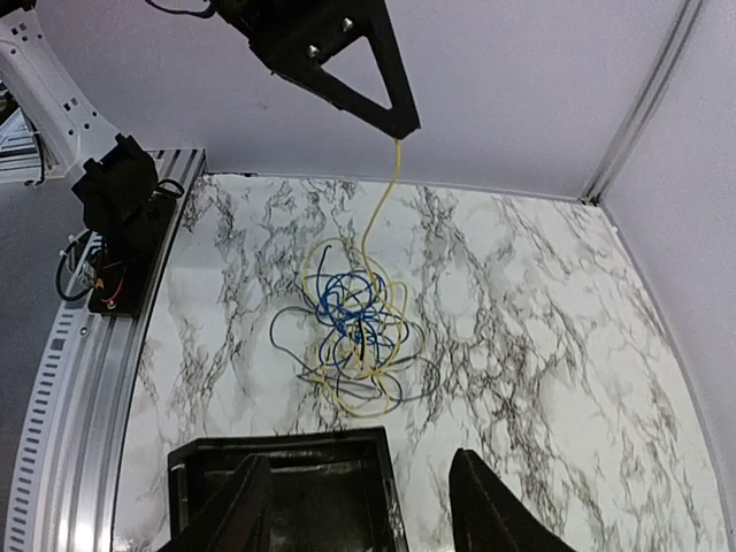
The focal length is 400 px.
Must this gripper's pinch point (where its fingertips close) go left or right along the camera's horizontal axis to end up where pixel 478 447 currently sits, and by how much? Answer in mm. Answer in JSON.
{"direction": "right", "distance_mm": 117}

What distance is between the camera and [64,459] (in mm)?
283

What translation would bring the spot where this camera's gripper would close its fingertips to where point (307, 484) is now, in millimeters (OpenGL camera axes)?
(-46, -134, -218)

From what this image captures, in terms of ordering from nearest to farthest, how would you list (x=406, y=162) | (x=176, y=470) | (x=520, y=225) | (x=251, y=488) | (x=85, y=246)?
1. (x=251, y=488)
2. (x=176, y=470)
3. (x=85, y=246)
4. (x=520, y=225)
5. (x=406, y=162)

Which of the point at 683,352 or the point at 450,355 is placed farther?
the point at 683,352

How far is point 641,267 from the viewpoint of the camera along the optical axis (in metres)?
0.553

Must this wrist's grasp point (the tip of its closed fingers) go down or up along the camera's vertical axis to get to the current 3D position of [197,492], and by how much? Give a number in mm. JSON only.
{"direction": "down", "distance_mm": 132}

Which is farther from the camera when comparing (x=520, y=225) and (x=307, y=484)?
(x=520, y=225)

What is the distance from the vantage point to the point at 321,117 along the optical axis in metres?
0.573

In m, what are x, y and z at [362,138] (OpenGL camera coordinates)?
(0.006, 0.213, -0.608)

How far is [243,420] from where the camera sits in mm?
345

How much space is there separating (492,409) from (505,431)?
0.089 ft

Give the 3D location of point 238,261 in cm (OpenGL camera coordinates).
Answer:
(-14.4, 1.3, -46.1)

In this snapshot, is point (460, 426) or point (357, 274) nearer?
point (460, 426)

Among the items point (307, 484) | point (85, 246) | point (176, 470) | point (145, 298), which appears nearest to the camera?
point (176, 470)

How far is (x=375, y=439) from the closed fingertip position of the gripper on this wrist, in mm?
195

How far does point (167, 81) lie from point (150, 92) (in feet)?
0.125

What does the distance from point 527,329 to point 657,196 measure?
0.365 meters

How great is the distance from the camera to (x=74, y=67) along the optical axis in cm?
44.0

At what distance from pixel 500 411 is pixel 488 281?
174mm

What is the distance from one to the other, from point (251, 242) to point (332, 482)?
30.0cm

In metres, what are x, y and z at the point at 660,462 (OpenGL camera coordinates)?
(0.367, -0.231, -0.345)

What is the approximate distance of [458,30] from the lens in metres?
0.465

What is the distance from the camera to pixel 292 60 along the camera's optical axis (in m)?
0.163

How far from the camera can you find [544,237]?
56.0 centimetres

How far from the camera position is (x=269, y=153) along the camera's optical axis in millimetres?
615

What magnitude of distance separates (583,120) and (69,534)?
89.1cm
